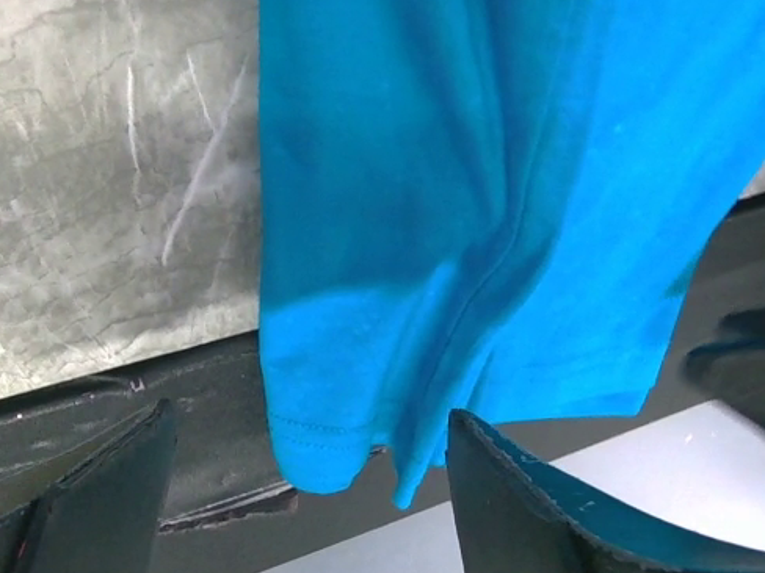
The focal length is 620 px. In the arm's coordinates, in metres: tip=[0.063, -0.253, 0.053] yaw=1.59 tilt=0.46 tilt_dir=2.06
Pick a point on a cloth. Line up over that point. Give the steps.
Cloth: at (508, 151)
Where the gripper would land: (256, 324)
Offset right in the image ≈ 0.070 m
Offset up in the image ≈ 0.046 m
Image right, in the arm's axes = (cos(yaw), sin(yaw)) = (cos(1.59), sin(1.59)) = (-0.019, 1.000)
Image up, in the arm's axes = (-sin(yaw), cos(yaw)) = (-1.000, -0.019)
Move = offset right * image right + offset up * image up = 0.070 * (-0.019, 1.000) + 0.046 * (-1.000, -0.019) = (-0.047, 0.069) m
Goal = tip + move = (0.063, -0.253) + (-0.047, 0.069) = (0.016, -0.184) m
Distance to move = sqrt((-0.047)^2 + 0.069^2) = 0.083 m
Lined up to begin with (within 0.02 m)? 0.083 >= 0.02, so no
